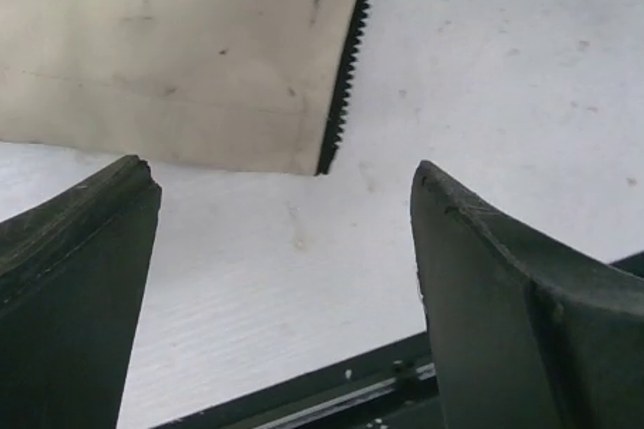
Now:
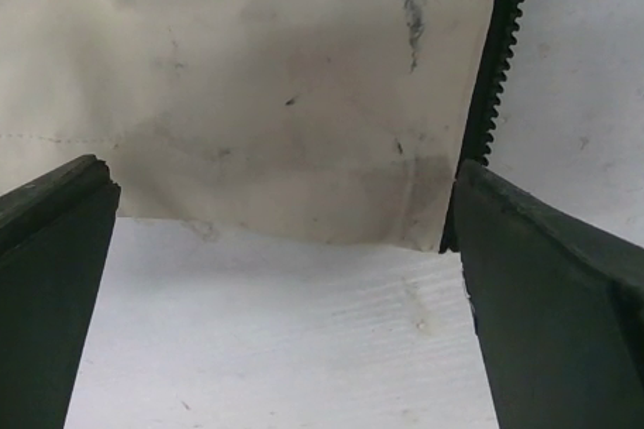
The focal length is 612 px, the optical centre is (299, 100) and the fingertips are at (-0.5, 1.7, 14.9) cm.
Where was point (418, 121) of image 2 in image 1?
[307, 70]
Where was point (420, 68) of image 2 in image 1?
[316, 24]
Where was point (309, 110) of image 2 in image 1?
[234, 59]
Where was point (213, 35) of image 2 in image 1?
out of view
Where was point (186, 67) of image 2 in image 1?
[153, 19]
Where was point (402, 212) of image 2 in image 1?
[291, 143]
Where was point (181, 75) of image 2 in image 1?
[147, 26]
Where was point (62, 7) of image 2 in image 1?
out of view
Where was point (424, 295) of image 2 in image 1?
[302, 215]
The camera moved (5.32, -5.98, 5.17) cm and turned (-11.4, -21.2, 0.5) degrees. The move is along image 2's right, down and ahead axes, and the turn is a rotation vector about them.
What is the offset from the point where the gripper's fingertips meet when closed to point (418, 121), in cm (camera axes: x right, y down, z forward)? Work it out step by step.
Match in image 1: (307, 70)
Lens distortion: small
Corrected for the turn = (307, 70) rotated by (11.4, 21.2, -0.5) degrees = (550, -65)
Disparity in y = -65 − 121 = -186 px
Pixels from centre = -65 − 100 = -165 px
Depth = (focal length × move down − pixels from centre × move ahead) / disparity = (612 × (-5.98) − (-165) × 5.17) / (-186) = (-3659.76 − (-853.05)) / (-186) = -2806.71 / (-186) = 15.1 cm
Right of the camera = (x − centre x) × depth / focal length = (418 − 299) × 15.1 / 612 = 2.9 cm
Down from the camera = (y − centre y) × depth / focal length = (121 − 100) × 15.1 / 612 = 0.5 cm
Offset = (right, down, depth) − fingertips = (2.9, 0.5, 15.1) − (-0.5, 1.7, 14.9) = (3.4, -1.2, 0.2) cm
Between the fingers? maybe
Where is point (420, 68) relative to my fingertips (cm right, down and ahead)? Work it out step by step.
Match in image 1: (316, 24)
Lens distortion: small
Corrected for the turn = (316, 24) rotated by (11.4, 21.2, -0.5) degrees = (563, -120)
Disparity in y = -120 − 68 = -188 px
Pixels from centre = -120 − 100 = -220 px
Depth = (focal length × move down − pixels from centre × move ahead) / disparity = (612 × (-5.98) − (-220) × 5.17) / (-188) = (-3659.76 − (-1137.4)) / (-188) = -2522.36 / (-188) = 13.4 cm
Right of the camera = (x − centre x) × depth / focal length = (420 − 299) × 13.4 / 612 = 2.6 cm
Down from the camera = (y − centre y) × depth / focal length = (68 − 100) × 13.4 / 612 = -0.7 cm
Offset = (right, down, depth) − fingertips = (2.6, -0.7, 13.4) − (-0.5, 1.7, 14.9) = (3.1, -2.4, -1.5) cm
Between the fingers? no
